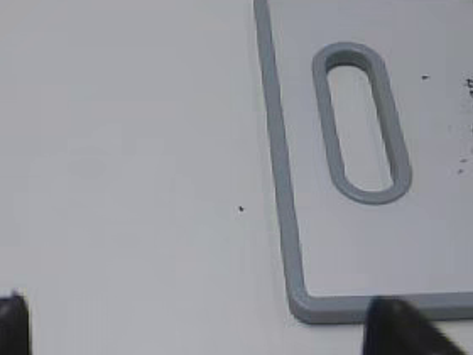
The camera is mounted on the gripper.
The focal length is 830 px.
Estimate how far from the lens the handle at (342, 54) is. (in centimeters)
46.4 centimeters or so.
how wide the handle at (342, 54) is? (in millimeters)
That'd be about 40 millimeters.
